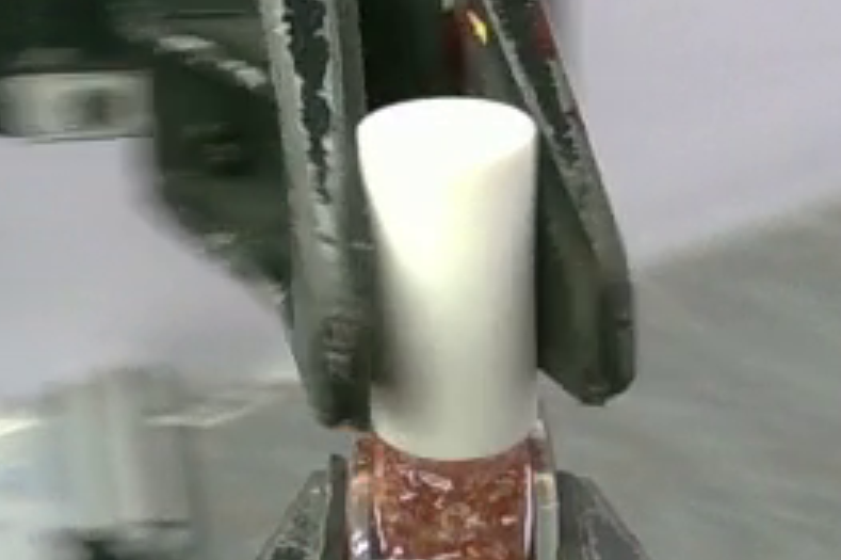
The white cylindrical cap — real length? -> About 0.033 m.
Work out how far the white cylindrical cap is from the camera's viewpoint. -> About 0.104 m.
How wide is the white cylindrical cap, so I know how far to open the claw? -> About 0.013 m.
